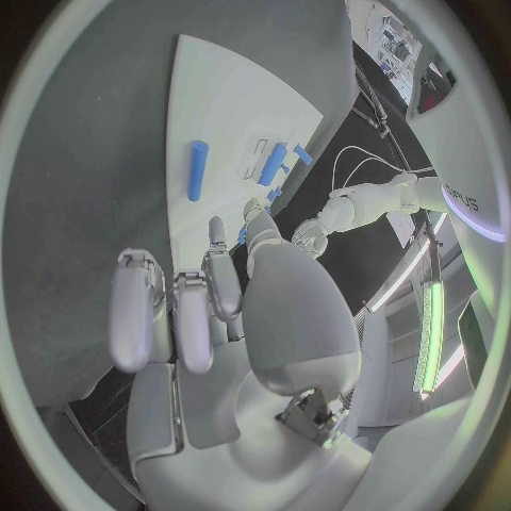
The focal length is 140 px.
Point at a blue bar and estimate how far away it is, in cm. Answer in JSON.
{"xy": [199, 149], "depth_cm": 10.4}
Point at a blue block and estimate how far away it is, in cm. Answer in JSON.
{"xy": [298, 149], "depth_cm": 27.3}
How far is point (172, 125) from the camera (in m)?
0.079
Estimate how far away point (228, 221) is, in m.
0.297
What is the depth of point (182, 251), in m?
0.219
